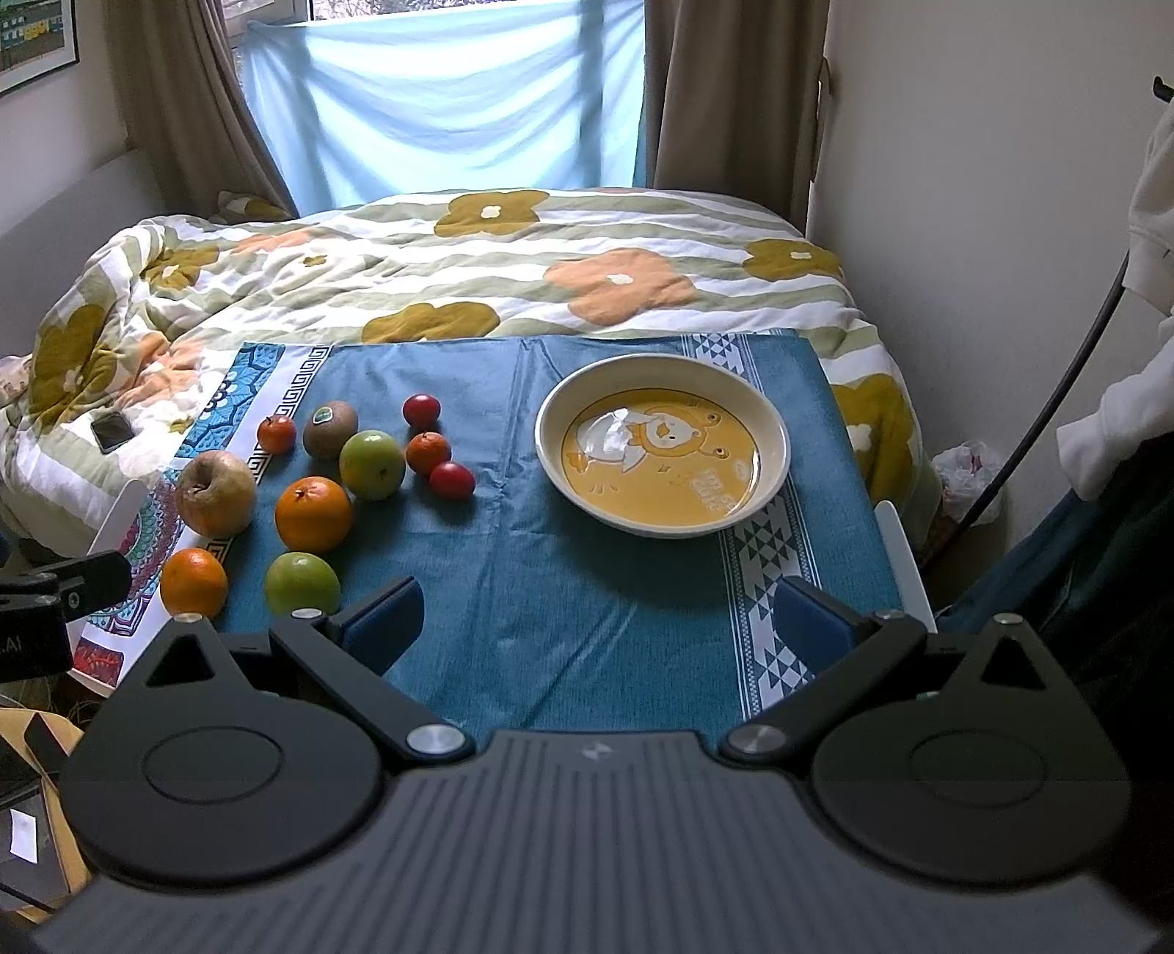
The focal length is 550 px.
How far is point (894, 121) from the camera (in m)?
0.94
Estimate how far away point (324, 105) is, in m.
1.35
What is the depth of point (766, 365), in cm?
53.5
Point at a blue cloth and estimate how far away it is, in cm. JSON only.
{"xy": [499, 94], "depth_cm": 141.7}
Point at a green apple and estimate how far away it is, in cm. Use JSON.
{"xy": [373, 459], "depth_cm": 39.2}
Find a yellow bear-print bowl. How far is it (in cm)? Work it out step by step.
Pixel: (662, 445)
Edge pixels: (536, 446), (789, 446)
Apparent span = 789 − 536 = 253 px
Real span ≈ 19.9 cm
Distance = focal length × real span / apparent span = 550 × 19.9 / 253 = 43.3 cm
